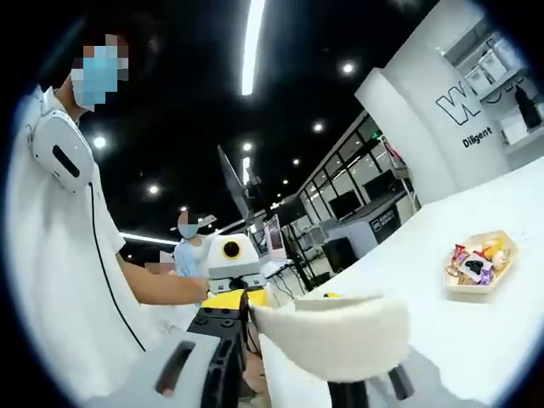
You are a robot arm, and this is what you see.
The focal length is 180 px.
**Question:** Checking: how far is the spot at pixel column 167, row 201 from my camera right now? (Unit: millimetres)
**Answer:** Around 3376 mm.

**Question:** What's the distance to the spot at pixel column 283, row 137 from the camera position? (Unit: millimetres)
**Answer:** Around 3391 mm.

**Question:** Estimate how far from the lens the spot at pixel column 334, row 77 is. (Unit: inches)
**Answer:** Around 88 in.

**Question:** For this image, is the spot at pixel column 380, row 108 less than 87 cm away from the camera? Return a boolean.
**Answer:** False

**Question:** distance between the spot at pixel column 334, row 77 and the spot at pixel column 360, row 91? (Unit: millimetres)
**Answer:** Around 491 mm.

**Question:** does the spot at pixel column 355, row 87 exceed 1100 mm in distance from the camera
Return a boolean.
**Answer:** True

